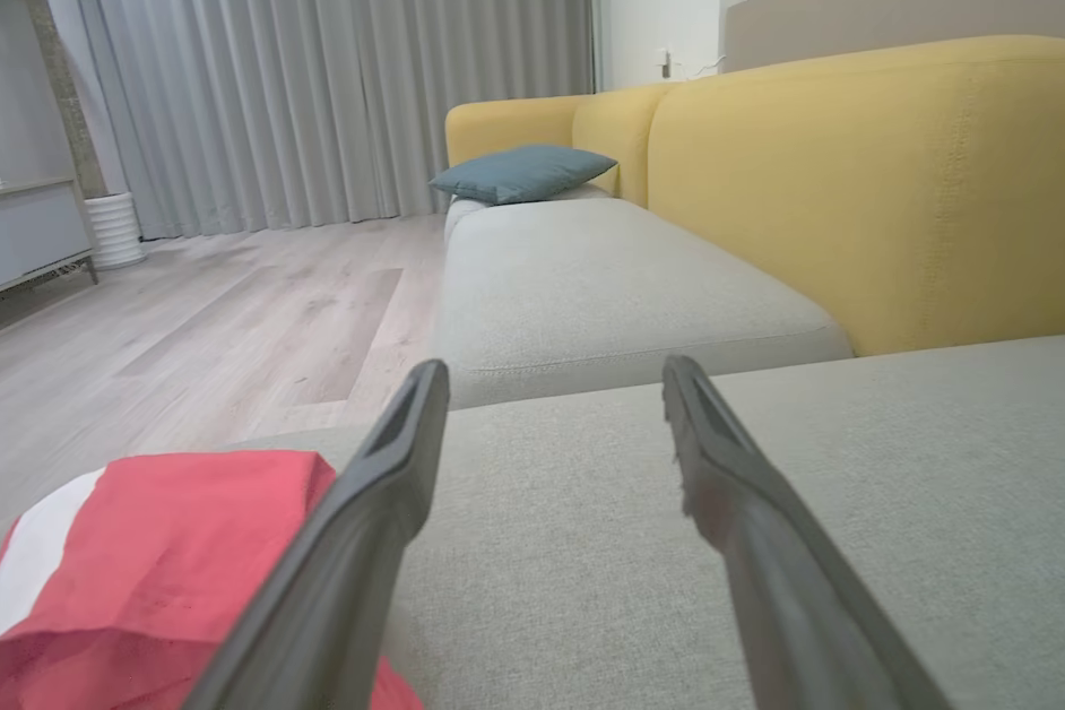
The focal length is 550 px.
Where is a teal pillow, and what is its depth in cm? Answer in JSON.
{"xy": [525, 174], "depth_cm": 170.9}
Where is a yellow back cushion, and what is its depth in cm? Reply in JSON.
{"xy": [911, 176], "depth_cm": 64.7}
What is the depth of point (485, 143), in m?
2.754
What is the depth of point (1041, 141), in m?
0.592
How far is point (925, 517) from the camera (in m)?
0.319
